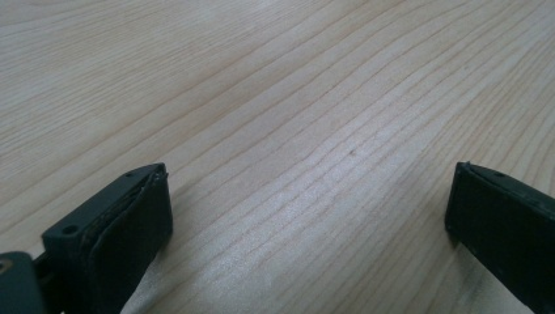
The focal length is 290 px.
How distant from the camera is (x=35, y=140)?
112 mm

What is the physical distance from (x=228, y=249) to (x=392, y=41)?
0.119 metres

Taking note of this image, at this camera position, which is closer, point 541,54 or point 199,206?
point 199,206

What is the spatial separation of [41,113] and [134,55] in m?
0.045

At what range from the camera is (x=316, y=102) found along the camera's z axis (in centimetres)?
11.9

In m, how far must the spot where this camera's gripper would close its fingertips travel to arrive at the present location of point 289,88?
0.038

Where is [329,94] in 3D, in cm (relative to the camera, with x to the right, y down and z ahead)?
(2.2, -2.6, 12.1)

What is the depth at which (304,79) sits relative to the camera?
12.5cm

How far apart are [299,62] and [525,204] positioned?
0.097 m

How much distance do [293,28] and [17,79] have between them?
12.8cm

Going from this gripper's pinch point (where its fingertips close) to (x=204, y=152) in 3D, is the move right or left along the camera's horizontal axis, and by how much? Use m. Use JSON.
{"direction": "left", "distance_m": 0.037}

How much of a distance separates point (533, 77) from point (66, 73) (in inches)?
8.20

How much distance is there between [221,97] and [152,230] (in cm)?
6.5

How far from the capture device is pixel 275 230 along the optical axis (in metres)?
0.095

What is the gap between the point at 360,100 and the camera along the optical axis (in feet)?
0.392

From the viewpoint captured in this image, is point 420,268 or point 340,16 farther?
point 340,16

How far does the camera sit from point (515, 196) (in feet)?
0.211

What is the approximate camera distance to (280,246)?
9.3cm

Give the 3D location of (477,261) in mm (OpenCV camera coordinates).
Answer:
(64, 33, 90)

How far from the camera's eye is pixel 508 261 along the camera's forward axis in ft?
0.221

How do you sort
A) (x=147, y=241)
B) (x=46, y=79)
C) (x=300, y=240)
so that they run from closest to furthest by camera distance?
(x=147, y=241)
(x=300, y=240)
(x=46, y=79)

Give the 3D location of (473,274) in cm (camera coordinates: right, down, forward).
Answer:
(6.2, 3.7, 8.9)

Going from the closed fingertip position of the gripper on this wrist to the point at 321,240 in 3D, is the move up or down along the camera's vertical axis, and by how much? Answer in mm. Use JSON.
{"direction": "down", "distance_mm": 20}

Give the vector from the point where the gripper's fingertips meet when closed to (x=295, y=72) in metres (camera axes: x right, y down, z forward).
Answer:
(-0.002, -0.045, 0.013)

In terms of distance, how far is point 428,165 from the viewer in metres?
0.106

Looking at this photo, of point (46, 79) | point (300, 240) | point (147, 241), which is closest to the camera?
point (147, 241)

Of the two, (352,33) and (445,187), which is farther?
(352,33)
